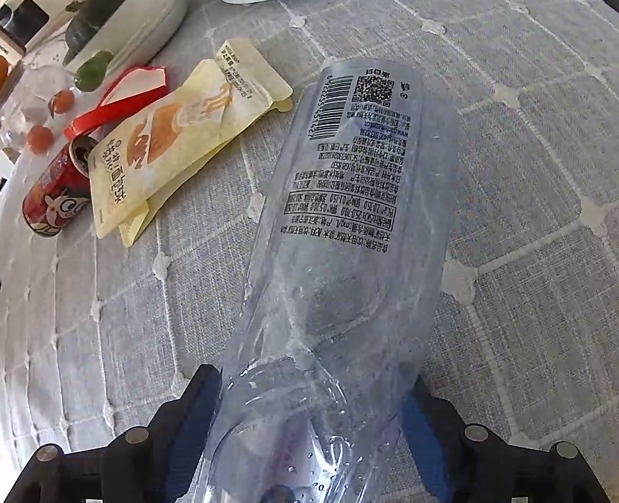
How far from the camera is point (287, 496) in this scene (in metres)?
0.080

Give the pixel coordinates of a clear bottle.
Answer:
(348, 240)

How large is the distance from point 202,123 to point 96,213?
3.66 inches

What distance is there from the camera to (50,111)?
0.345 meters

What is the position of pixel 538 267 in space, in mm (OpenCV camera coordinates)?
(90, 4, 108)

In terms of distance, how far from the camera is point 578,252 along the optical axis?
10.2 cm

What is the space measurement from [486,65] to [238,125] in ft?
0.468

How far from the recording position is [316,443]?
8.6cm

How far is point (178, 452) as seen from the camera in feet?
0.222

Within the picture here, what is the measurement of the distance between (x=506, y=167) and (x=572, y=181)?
0.033 metres

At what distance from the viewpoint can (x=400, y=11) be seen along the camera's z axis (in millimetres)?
176

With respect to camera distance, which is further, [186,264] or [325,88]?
[186,264]

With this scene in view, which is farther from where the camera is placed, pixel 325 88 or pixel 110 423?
pixel 110 423

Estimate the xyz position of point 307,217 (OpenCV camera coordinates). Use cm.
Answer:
(-0.1, -1.1, 10.4)

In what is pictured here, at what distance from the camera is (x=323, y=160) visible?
108mm

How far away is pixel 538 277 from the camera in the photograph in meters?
0.107

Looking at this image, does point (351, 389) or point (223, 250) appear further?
point (223, 250)

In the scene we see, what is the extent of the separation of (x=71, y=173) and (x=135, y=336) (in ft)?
0.451
